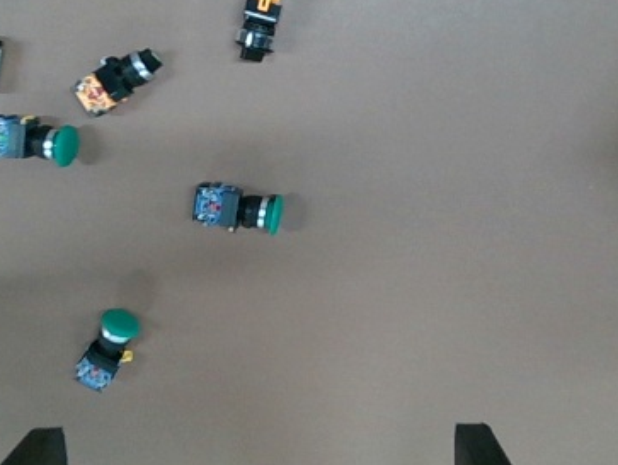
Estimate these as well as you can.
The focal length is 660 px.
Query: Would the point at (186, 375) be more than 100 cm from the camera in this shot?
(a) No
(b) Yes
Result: a
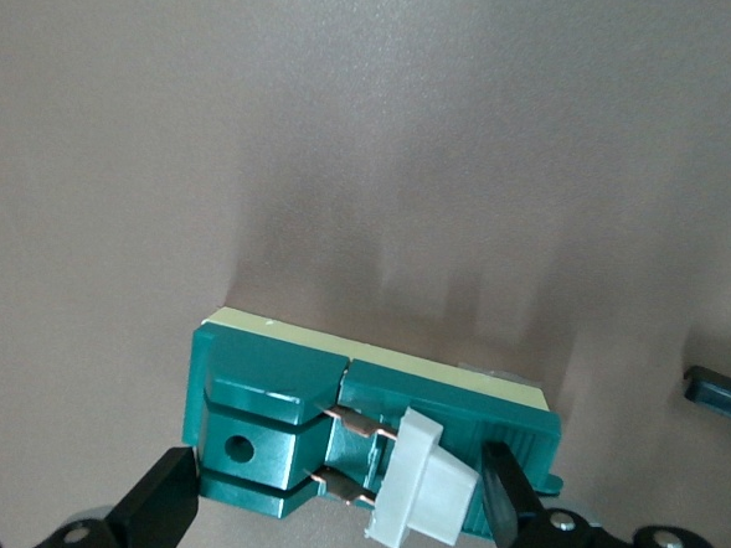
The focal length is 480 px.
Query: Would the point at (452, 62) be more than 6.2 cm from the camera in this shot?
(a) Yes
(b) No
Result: a
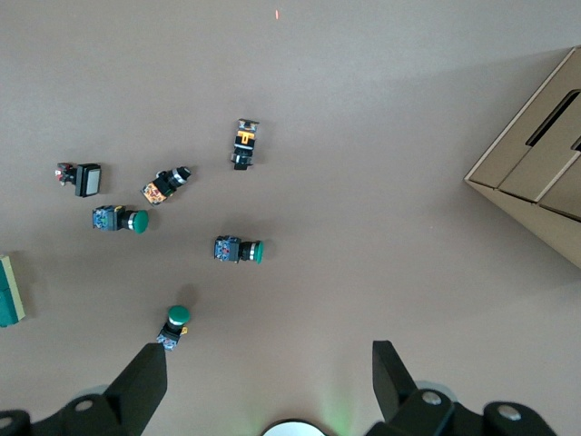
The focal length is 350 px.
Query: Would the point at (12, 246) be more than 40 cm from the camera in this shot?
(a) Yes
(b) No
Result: a
